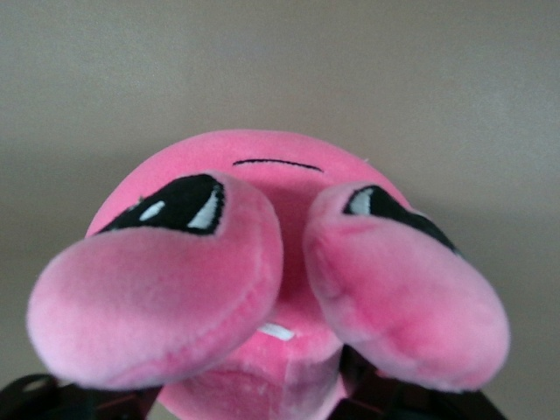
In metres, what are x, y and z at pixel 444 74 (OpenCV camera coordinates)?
(0.105, -0.088, 0.217)

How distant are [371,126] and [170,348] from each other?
0.19 metres

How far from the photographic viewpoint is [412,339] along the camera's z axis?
0.265ft

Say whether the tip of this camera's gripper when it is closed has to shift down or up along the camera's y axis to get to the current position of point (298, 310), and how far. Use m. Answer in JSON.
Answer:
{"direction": "up", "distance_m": 0.021}

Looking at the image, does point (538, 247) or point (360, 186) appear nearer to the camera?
point (360, 186)

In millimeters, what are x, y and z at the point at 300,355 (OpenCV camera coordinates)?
(7, 57, 134)

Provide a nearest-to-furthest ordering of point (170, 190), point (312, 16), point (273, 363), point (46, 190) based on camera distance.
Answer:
1. point (170, 190)
2. point (273, 363)
3. point (312, 16)
4. point (46, 190)

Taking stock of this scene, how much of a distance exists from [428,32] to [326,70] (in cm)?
6.7

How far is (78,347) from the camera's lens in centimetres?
7.2

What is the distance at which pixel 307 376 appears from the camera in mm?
137

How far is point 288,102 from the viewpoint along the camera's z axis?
22.3 cm

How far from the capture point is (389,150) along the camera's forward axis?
0.23 m

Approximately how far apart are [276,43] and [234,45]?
0.088ft

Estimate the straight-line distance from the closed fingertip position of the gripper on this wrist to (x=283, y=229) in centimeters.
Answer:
5.6

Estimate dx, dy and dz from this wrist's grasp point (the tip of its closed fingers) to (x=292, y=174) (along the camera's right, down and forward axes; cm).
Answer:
(1.6, -7.9, 1.5)

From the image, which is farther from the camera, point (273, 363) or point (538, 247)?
point (538, 247)

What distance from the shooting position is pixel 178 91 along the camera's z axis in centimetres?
22.2

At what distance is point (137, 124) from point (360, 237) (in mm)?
190

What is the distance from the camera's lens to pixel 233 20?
0.21 metres

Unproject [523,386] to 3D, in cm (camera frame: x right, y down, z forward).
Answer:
(19.2, 13.9, 26.7)

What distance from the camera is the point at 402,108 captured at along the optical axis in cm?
22.2

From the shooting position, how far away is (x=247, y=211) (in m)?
0.11

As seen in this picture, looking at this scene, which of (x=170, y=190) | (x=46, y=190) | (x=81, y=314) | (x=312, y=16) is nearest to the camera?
(x=81, y=314)

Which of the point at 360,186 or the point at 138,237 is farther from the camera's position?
the point at 360,186

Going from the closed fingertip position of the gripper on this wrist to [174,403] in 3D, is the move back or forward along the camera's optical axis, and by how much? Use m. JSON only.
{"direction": "back", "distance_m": 0.019}

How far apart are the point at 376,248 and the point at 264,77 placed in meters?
0.16
